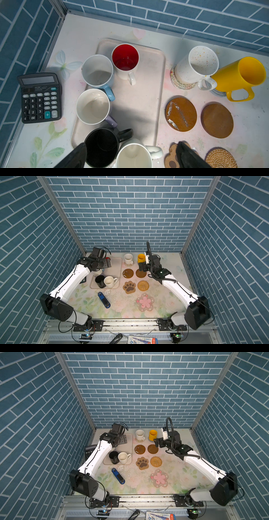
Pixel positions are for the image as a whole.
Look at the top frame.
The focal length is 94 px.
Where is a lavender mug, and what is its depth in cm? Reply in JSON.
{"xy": [93, 106], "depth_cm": 32.3}
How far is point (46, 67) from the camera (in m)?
0.35
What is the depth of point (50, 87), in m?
0.31
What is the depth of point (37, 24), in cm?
34.8
